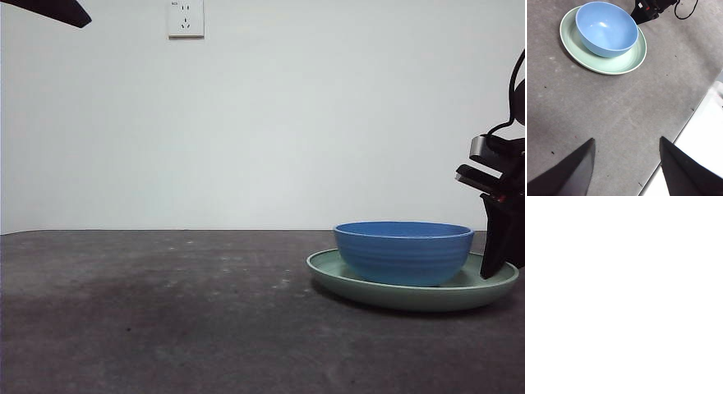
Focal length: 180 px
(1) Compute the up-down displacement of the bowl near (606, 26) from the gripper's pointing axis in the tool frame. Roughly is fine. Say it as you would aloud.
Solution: eight centimetres up
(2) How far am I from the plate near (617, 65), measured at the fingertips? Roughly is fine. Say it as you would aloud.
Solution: thirty-two centimetres
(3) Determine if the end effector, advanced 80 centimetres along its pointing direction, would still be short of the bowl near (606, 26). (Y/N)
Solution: N
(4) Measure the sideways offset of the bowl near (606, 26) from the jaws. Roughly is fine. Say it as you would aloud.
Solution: five centimetres to the left
